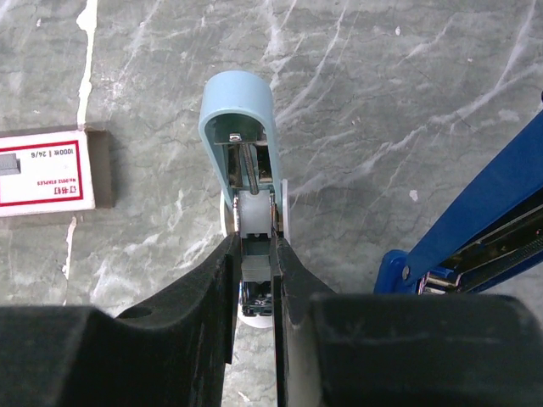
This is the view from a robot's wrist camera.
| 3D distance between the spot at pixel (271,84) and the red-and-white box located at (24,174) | 121 mm |
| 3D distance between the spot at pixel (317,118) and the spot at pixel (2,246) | 169 mm |
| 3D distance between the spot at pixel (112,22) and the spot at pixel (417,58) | 147 mm |
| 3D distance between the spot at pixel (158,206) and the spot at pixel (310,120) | 83 mm |
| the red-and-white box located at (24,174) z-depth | 166 mm |
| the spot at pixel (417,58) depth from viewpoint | 167 mm |
